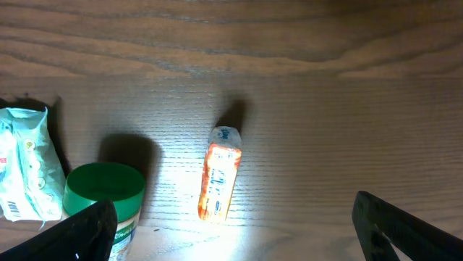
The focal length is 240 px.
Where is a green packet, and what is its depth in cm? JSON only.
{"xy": [31, 170], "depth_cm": 21.7}
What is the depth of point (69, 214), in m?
0.191
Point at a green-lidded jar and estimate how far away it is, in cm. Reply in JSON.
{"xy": [98, 181], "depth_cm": 20.8}
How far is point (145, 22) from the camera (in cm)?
20.9
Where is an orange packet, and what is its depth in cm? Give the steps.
Location: (222, 159)
Edges: (203, 171), (235, 177)
Apparent span = sqrt((235 - 203)^2 + (177 - 171)^2) = 33 px
Physical span ≈ 2.7 cm
Depth = focal length * physical span / apparent span = 240 * 2.7 / 33 = 19.6 cm
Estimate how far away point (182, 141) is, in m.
0.240
